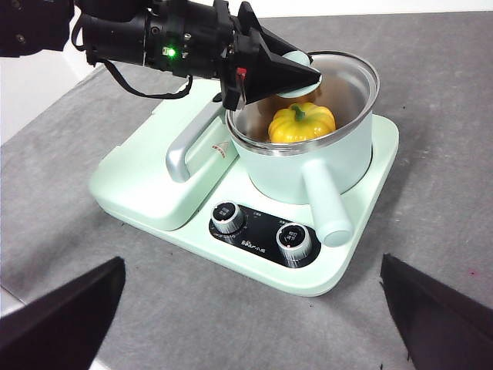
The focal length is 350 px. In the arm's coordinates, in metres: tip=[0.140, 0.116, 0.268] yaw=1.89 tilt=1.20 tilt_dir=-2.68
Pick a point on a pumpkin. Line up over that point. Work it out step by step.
Pumpkin: at (302, 122)
Spot straight below the gripper: below the image
Gap right in the image ≈ 0.014 m
Gap up in the image ≈ 0.266 m
Image right, in the arm's axes = (cos(yaw), sin(yaw)) = (cos(1.89), sin(1.89)) = (-0.314, 0.949)
Image up, in the arm's axes = (-sin(yaw), cos(yaw)) = (-0.949, -0.314)
Move = gap right × image right + gap up × image up = 0.014 × (-0.314, 0.949) + 0.266 × (-0.949, -0.314) = (-0.257, -0.070) m
New position = tip + move = (0.140, 0.116) + (-0.257, -0.070) = (-0.117, 0.046) m
Distance to move = √((-0.257)² + (-0.070)²) = 0.266 m
Lined up before the move (within 0.02 m)? 0.266 ≥ 0.02, so no
